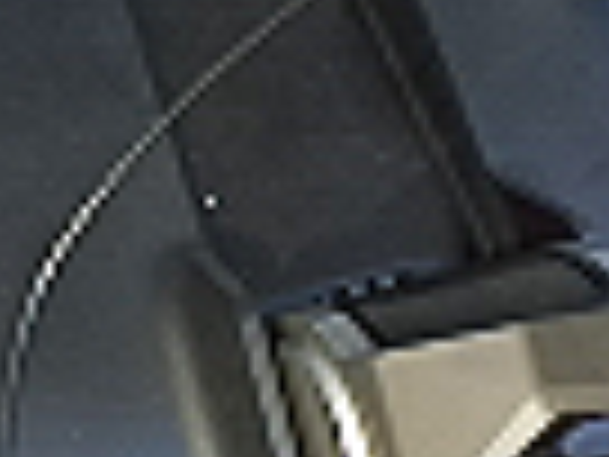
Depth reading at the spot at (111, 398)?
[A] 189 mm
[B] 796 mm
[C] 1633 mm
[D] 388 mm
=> [D] 388 mm
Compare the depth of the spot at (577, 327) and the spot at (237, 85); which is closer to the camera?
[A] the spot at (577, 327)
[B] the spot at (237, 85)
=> [A] the spot at (577, 327)
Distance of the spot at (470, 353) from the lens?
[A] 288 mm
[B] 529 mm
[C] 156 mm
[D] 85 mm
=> [A] 288 mm
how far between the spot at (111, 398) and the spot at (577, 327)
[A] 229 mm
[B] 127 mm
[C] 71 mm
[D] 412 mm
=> [A] 229 mm
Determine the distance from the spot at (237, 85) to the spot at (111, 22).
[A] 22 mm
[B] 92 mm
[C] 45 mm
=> [B] 92 mm
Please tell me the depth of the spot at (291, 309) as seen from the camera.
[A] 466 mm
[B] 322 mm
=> [A] 466 mm
